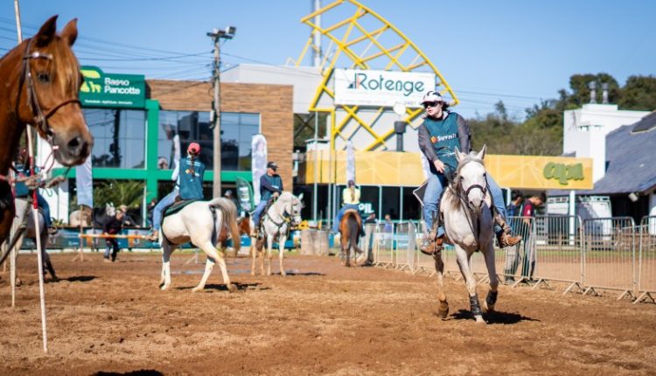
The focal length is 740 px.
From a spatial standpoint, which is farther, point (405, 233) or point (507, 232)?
point (405, 233)

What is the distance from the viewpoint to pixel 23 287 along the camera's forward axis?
51.0 ft

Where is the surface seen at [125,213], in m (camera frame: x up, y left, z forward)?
(-1.23, 9.67, 35.47)

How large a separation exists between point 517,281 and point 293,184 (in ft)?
111

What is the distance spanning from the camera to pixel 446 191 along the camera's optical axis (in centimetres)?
1041

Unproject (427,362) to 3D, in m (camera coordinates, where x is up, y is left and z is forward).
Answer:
(-1.71, -0.97, 7.28)

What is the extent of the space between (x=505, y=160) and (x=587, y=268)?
2963 centimetres

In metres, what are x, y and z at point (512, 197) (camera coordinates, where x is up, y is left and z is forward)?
(-0.25, -5.09, 20.45)

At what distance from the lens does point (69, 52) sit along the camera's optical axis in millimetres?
4609

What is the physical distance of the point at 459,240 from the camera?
398 inches

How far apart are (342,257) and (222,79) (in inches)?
1204

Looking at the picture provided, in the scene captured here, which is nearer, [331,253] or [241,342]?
[241,342]

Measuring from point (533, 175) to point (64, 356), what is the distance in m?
40.9

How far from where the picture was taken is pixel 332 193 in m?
47.2

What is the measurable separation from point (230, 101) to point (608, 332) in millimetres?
40232

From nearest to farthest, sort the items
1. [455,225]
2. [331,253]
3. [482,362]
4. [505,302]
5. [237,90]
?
[482,362] → [455,225] → [505,302] → [331,253] → [237,90]

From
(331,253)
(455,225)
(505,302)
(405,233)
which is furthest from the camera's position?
(331,253)

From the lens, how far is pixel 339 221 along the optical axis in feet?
86.5

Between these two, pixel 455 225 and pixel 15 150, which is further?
pixel 455 225

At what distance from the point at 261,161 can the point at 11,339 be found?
28197 mm

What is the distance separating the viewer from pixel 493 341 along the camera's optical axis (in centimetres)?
849

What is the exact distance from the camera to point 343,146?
1973 inches

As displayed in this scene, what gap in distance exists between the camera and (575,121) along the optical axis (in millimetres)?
56500
